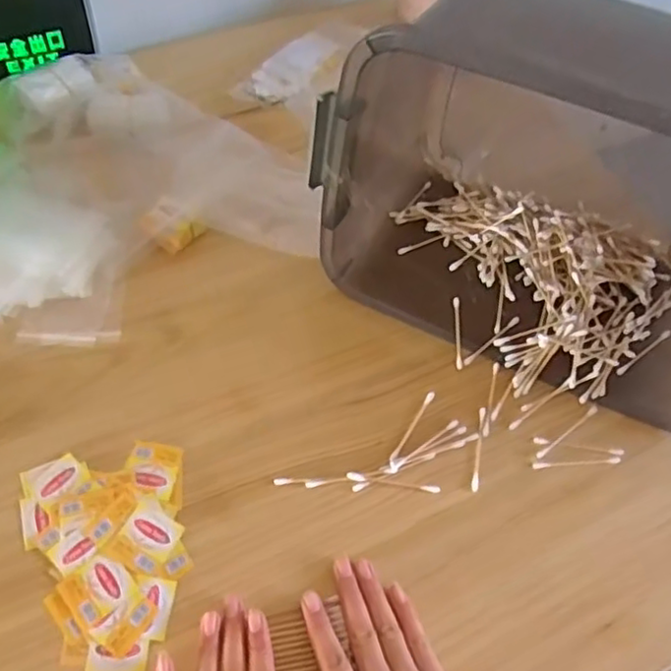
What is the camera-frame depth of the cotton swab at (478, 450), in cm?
53.8
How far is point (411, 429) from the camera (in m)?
0.541
